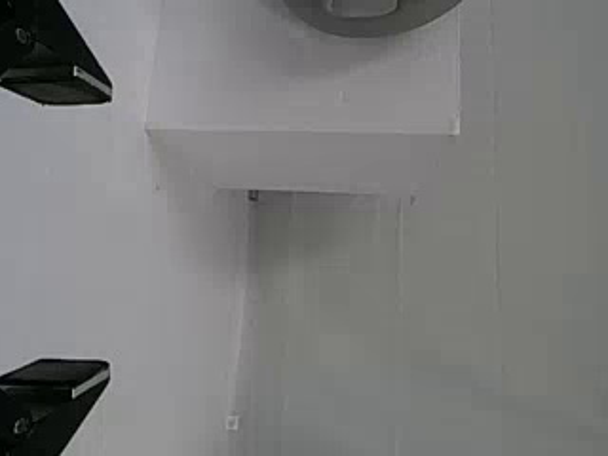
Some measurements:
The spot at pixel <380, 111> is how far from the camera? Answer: around 50.6 cm
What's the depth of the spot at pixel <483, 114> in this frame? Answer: around 107.4 cm
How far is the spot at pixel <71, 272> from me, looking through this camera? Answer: around 42.0 cm
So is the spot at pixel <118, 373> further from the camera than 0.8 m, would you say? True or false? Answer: false
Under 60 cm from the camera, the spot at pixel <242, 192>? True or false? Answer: false
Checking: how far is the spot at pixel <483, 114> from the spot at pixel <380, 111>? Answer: around 69.6 cm
